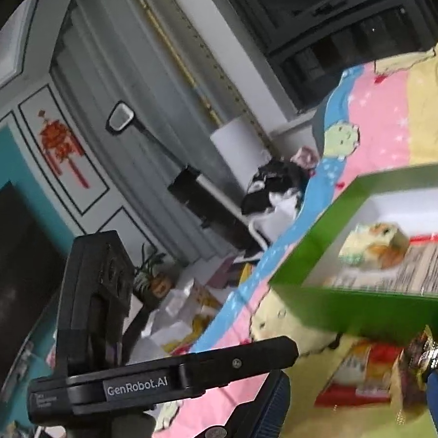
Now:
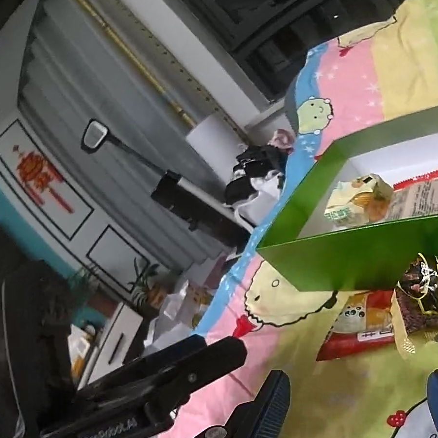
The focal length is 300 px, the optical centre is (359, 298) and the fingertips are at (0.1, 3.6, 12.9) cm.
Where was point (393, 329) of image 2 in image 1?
[390, 390]
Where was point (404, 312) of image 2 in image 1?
[403, 384]
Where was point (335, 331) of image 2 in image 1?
[335, 381]
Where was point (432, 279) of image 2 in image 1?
[433, 356]
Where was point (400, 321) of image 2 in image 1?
[398, 390]
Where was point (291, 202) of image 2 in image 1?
[308, 236]
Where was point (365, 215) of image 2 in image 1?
[378, 263]
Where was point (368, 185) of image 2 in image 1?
[386, 237]
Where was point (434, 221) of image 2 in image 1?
out of view
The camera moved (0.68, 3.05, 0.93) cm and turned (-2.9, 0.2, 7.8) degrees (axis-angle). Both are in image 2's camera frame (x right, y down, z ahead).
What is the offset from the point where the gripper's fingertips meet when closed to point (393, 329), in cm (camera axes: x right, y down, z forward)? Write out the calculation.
Same point in image 1: (390, 390)
Lens distortion: small
Corrected for the turn = (390, 390) rotated by (2.9, -0.2, -7.8) degrees = (400, 369)
Disparity in y = 369 - 329 = 40 px
Pixels from centre = 369 - 298 = 71 px
Depth = (focal length * move down - pixels from centre * move ahead) / disparity = (300 * 3.05 - 71 * 0.93) / 40 = (915 - 66.03) / 40 = 848.97 / 40 = 21.2 cm
Right of the camera = (x - centre x) * depth / focal length = (393 - 359) * 21.2 / 300 = 2.4 cm
Down from the camera = (y - centre y) * depth / focal length = (329 - 298) * 21.2 / 300 = 2.2 cm
From the fingertips = (right, down, depth) - fingertips = (2.4, 2.2, 21.2) - (0.1, 3.6, 12.9) = (2.3, -1.4, 8.3) cm
Between the fingers? no
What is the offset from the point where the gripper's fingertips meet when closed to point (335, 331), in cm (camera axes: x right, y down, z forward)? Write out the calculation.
Same point in image 1: (335, 381)
Lens distortion: small
Corrected for the turn = (335, 381) rotated by (2.9, -0.2, -7.8) degrees = (345, 367)
Disparity in y = 367 - 331 = 36 px
Pixels from centre = 367 - 298 = 69 px
Depth = (focal length * move down - pixels from centre * move ahead) / disparity = (300 * 3.05 - 69 * 0.93) / 36 = (915 - 64.17) / 36 = 850.83 / 36 = 23.6 cm
Right of the camera = (x - centre x) * depth / focal length = (335 - 359) * 23.6 / 300 = -1.9 cm
Down from the camera = (y - centre y) * depth / focal length = (331 - 298) * 23.6 / 300 = 2.6 cm
From the fingertips = (right, down, depth) - fingertips = (-1.9, 2.6, 23.6) - (0.1, 3.6, 12.9) = (-2.0, -1.0, 10.7) cm
Between the fingers? no
